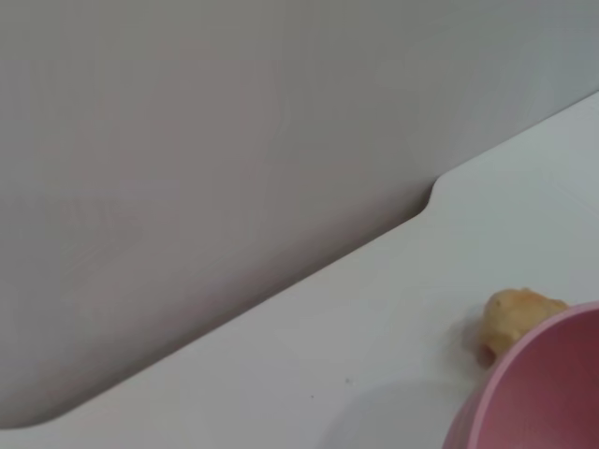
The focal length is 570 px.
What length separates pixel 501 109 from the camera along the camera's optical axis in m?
0.49

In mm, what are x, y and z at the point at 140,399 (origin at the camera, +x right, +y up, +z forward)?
(-89, -101, 335)

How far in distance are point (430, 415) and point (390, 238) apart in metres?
0.15

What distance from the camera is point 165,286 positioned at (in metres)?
0.36

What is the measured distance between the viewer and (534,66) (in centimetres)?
48.5

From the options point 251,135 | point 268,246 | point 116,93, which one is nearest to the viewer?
point 116,93

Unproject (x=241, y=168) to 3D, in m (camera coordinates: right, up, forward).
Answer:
(-0.030, 0.035, 0.338)

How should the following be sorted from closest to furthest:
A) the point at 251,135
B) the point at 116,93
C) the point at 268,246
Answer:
the point at 116,93 → the point at 251,135 → the point at 268,246

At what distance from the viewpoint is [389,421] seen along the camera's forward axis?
32.7cm

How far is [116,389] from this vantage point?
1.118 ft

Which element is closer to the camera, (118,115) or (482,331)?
(118,115)

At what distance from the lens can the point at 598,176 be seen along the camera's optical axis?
0.50m

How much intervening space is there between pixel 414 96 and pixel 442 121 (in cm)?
5.3

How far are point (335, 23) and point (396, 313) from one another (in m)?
0.19

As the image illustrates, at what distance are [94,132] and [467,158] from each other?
1.127ft

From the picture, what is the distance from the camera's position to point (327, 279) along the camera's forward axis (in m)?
0.41

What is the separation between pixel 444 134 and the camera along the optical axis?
45.8 cm

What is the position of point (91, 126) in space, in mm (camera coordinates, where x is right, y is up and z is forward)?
(-92, 46, 261)

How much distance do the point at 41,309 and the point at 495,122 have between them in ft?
1.27

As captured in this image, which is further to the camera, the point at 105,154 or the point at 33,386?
the point at 33,386

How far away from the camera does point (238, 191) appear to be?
13.66 inches

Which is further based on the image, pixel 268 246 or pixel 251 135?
pixel 268 246

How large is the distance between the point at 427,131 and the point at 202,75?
216 millimetres
